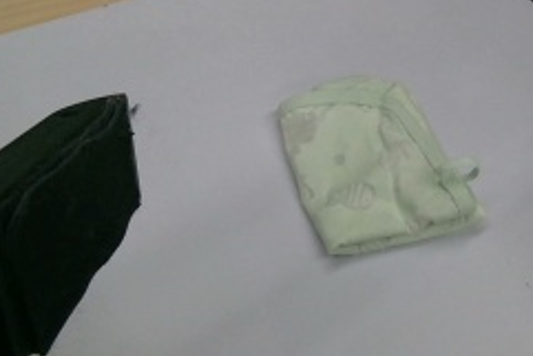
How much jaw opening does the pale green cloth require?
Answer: About 0.105 meters.
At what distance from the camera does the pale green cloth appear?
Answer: 0.315 meters, roughly.
